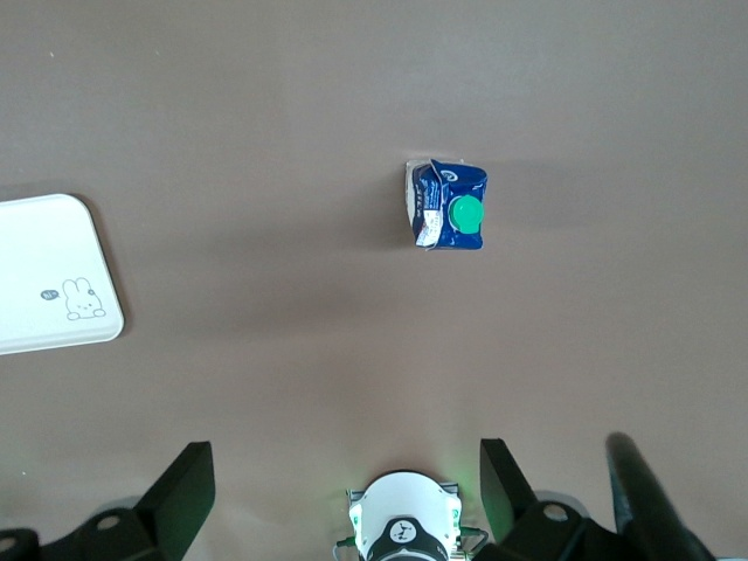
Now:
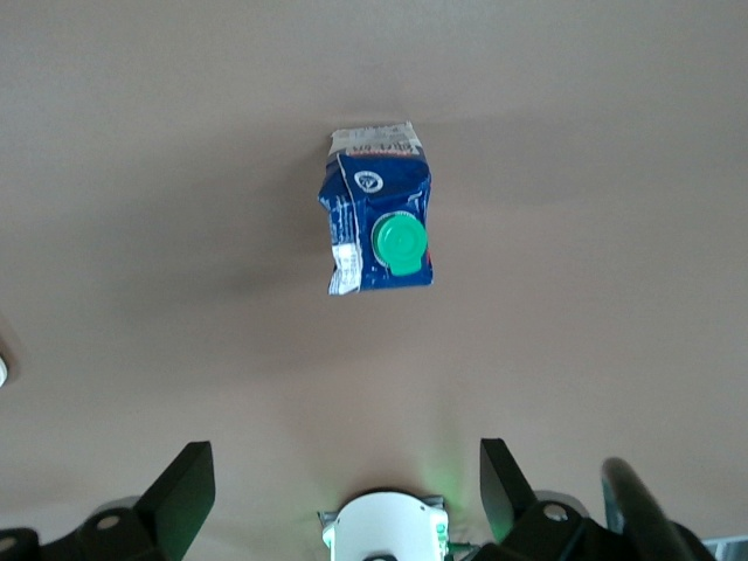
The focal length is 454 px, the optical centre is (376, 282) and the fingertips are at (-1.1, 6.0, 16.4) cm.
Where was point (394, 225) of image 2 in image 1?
[464, 201]
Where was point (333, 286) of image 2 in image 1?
[421, 239]
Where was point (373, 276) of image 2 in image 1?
[447, 233]
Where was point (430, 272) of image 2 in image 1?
[481, 240]
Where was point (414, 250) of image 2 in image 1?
[475, 218]
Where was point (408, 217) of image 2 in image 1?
[473, 198]
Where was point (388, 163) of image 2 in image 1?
[460, 167]
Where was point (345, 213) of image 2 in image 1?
[435, 190]
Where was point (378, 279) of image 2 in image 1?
[449, 237]
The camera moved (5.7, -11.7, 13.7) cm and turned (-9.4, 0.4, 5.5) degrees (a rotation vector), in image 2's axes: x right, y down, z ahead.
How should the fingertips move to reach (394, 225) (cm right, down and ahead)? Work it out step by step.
In image 1: (464, 201)
Lens distortion: small
With the camera's turn undone = (464, 201) rotated by (9.4, -0.4, -5.5) degrees = (452, 113)
Shift in y = 113 - 225 = -112 px
Pixels from centre = 113 - 282 = -169 px
Depth = (focal length · move down - pixels from centre · move ahead) / shift = (454 · (-11.7) - (-169) · 13.7) / (-112) = (-5311.8 - (-2315.3)) / (-112) = -2996.5 / (-112) = 26.8 cm
Right of the camera = (x - centre x) · depth / focal length = (394 - 376) · 26.8 / 454 = 1.1 cm
Down from the camera = (y - centre y) · depth / focal length = (225 - 282) · 26.8 / 454 = -3.4 cm
From the fingertips = (right, down, depth) - fingertips = (1.1, -3.4, 26.8) - (-1.1, 6.0, 16.4) = (2.2, -9.4, 10.4) cm
Between the fingers? no
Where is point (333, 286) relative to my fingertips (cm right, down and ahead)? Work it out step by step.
In image 1: (421, 239)
Lens distortion: small
With the camera's turn undone = (421, 239) rotated by (9.4, -0.4, -5.5) degrees = (411, 158)
Shift in y = 158 - 286 = -128 px
Pixels from centre = 158 - 282 = -124 px
Depth = (focal length · move down - pixels from centre · move ahead) / shift = (454 · (-11.7) - (-124) · 13.7) / (-128) = (-5311.8 - (-1698.8)) / (-128) = -3613 / (-128) = 28.2 cm
Right of the camera = (x - centre x) · depth / focal length = (333 - 376) · 28.2 / 454 = -2.7 cm
Down from the camera = (y - centre y) · depth / focal length = (286 - 282) · 28.2 / 454 = 0.2 cm
From the fingertips = (right, down, depth) - fingertips = (-2.7, 0.2, 28.2) - (-1.1, 6.0, 16.4) = (-1.6, -5.8, 11.8) cm
Between the fingers? no
